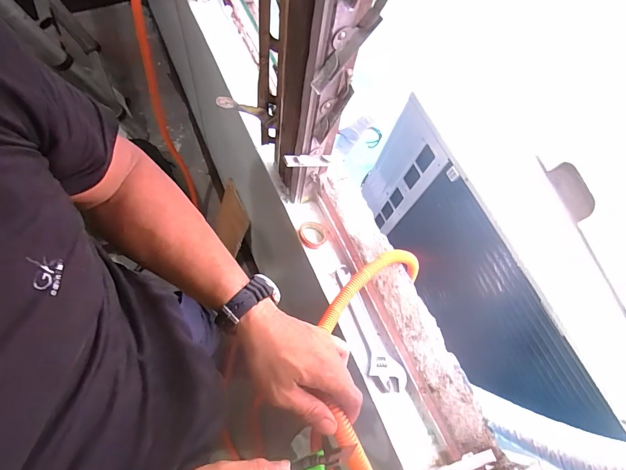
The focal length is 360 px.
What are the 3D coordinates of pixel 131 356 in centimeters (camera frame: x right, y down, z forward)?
(-15.8, 10.6, 31.3)

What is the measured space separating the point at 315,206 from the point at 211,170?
3.758 feet

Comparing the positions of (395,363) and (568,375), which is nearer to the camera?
(395,363)

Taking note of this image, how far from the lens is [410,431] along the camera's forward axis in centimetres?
49.6

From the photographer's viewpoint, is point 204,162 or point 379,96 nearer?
point 379,96

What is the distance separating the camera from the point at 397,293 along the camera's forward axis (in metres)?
0.588

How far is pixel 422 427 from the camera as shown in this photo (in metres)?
0.503

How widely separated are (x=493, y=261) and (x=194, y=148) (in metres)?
1.356

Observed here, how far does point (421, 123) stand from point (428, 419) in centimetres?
56.2

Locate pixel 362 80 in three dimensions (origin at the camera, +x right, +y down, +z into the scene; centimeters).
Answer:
(12.1, -37.9, 88.0)

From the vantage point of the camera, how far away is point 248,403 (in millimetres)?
1051

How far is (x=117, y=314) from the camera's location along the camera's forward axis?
0.320 m

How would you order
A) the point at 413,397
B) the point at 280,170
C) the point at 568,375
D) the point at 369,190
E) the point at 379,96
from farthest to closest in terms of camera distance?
the point at 369,190, the point at 379,96, the point at 568,375, the point at 280,170, the point at 413,397

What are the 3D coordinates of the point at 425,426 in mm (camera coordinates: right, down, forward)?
(159, 271, 507)

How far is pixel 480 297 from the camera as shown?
2.779 ft

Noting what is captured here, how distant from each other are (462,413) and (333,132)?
0.453 m

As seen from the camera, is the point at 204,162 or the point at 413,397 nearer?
the point at 413,397

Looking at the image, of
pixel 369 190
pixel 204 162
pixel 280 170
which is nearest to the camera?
pixel 280 170

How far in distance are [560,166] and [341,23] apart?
0.585 meters

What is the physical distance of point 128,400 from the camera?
0.989ft

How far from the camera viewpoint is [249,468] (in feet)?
1.054

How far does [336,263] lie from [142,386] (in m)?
0.335

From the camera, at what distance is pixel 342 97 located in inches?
15.23
